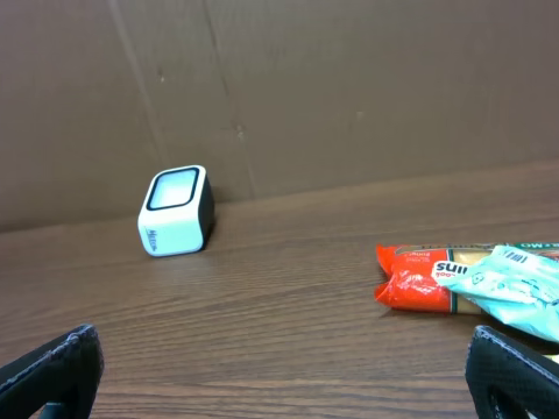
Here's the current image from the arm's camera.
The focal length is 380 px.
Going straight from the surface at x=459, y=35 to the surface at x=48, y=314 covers 645 millimetres.
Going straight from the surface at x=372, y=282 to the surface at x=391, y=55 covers 330 millimetres.
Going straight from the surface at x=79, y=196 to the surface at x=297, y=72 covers 471 millimetres.
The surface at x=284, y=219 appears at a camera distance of 564 millimetres.
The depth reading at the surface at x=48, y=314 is 466 millimetres.
